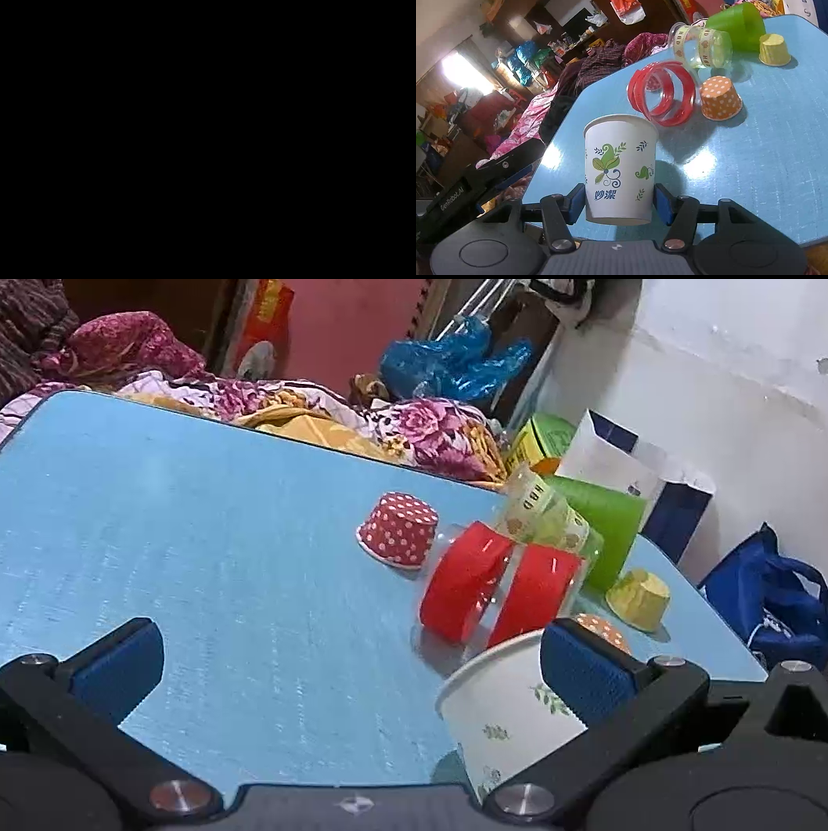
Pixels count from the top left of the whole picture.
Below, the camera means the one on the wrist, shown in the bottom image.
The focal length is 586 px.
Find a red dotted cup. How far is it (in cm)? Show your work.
Pixel: (398, 525)
Edge pixels: (383, 561), (415, 496)
Size in the image = √((415 - 383)² + (561 - 496)²) = 72 px
True size ≈ 4.5 cm
Depth = focal length × true size / size in the image = 586 × 4.5 / 72 = 36.6 cm
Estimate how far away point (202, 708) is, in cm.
20.2
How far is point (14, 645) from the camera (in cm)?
19.1
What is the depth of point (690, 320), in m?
1.05
